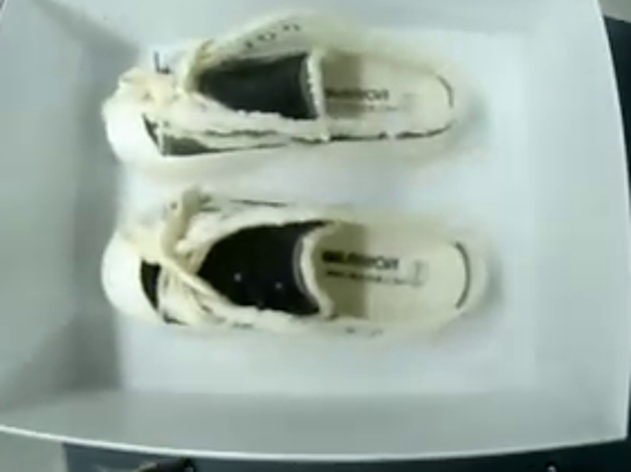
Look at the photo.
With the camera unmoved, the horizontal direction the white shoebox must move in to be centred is left.
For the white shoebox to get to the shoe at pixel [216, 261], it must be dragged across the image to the left.
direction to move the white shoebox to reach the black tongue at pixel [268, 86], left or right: left
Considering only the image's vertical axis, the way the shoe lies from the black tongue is down.
